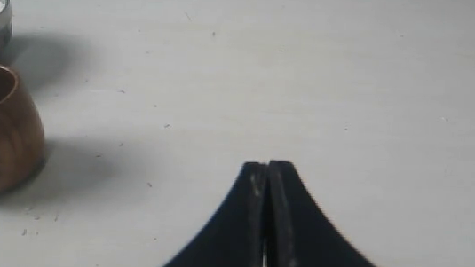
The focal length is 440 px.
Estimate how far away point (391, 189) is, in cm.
34.5
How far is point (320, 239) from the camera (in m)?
0.08
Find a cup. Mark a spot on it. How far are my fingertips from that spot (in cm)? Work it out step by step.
Where the fingertips would meet: pixel (269, 192), depth ≈ 12.0 cm
Cup: pixel (15, 124), depth ≈ 30.1 cm
Ahead = object depth − fingertip depth = 30.1 − 12.0 = 18.1 cm
Right of the fingertips ≈ -17.4 cm
Down from the fingertips ≈ 0.1 cm
Straight-line distance = √(ahead² + right² + down²) = √(18.1² + (-17.4)² + 0.1²) = 25.1 cm
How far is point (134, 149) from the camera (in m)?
0.37
